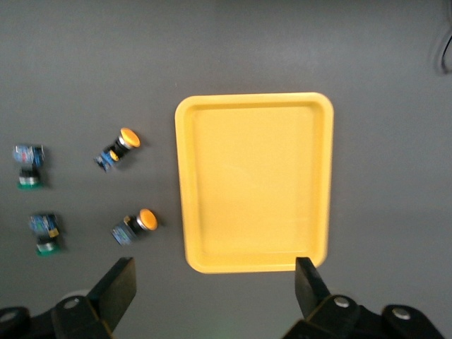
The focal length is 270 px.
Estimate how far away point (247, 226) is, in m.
0.54
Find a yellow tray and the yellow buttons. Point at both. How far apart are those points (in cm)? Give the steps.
Yellow tray: pixel (254, 180), depth ≈ 51.3 cm
Yellow buttons: pixel (119, 147), depth ≈ 47.5 cm
Gap in the image plane ≈ 24.6 cm
Depth gap = 51.3 − 47.5 = 3.8 cm
Total distance = √(gap in the image plane² + depth gap²) = √(24.6² + 3.8²) = 24.9 cm
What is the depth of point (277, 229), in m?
0.54
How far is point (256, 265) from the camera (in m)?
0.53
